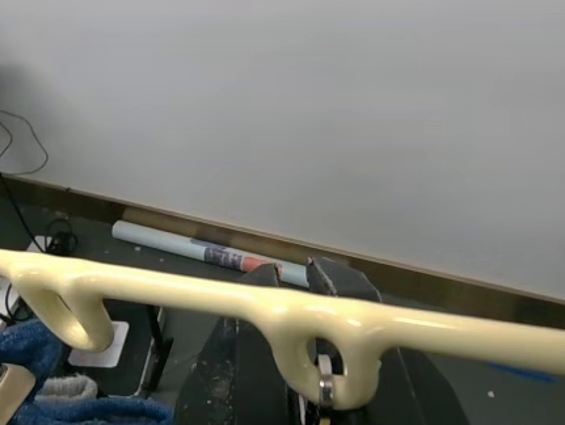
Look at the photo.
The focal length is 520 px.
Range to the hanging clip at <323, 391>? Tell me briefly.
66 millimeters from the camera.
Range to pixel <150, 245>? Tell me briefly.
1223 millimeters from the camera.
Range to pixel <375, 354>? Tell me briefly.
62 millimeters from the camera.
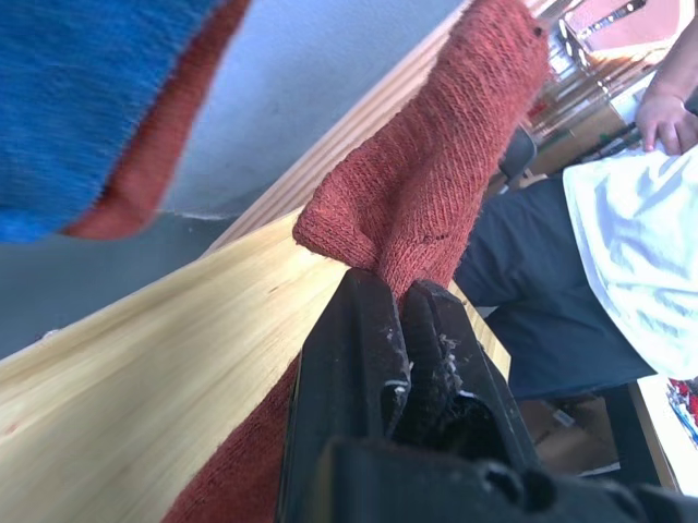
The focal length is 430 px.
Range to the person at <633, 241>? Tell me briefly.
626 millimeters from the camera.
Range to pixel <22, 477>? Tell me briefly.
190 millimeters from the camera.
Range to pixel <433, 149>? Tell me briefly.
88 millimeters from the camera.
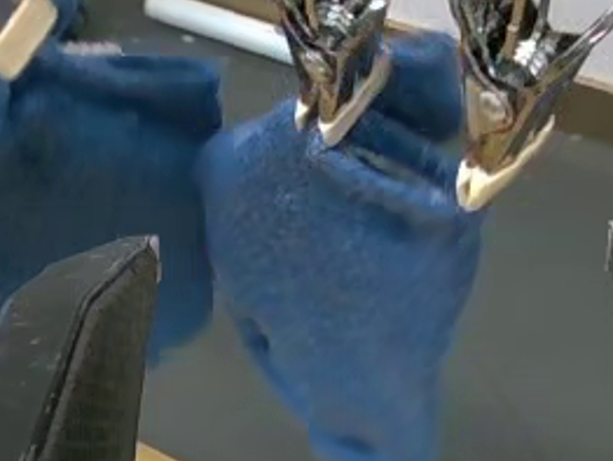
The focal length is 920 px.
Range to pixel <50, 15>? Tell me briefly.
225 millimeters from the camera.
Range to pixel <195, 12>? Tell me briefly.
1377 millimeters from the camera.
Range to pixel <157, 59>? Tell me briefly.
264 millimeters from the camera.
